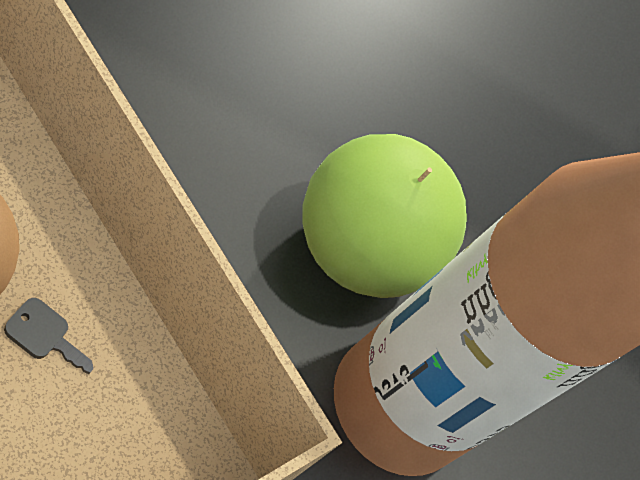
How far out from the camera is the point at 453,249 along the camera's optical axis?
657mm

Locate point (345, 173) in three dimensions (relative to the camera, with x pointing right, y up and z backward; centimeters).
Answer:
(1.2, 3.2, -64.4)

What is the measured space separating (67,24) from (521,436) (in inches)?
12.35

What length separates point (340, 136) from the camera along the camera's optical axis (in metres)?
0.74

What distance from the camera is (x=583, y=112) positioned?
0.83 m

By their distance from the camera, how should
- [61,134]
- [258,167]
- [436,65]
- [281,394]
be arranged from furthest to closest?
1. [436,65]
2. [258,167]
3. [61,134]
4. [281,394]

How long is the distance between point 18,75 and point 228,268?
0.539 ft

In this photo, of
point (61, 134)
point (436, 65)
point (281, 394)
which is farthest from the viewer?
point (436, 65)

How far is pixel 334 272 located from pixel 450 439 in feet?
0.34

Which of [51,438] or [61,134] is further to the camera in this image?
[61,134]

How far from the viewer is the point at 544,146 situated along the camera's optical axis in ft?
2.62

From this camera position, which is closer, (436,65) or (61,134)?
(61,134)

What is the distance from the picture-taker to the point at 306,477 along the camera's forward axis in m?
0.63

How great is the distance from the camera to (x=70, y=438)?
58.9 centimetres

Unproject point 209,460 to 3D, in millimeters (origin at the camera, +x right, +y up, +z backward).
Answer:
(-51, -102, -613)

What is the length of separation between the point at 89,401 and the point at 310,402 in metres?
0.11

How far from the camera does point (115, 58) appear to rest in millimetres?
696

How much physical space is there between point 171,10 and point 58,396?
0.782 feet

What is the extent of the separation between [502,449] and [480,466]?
0.02 m

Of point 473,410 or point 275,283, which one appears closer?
point 473,410

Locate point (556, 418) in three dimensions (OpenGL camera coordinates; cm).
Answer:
(12.7, -9.6, -71.2)

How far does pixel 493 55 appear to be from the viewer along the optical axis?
816 millimetres

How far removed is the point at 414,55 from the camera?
2.586 feet
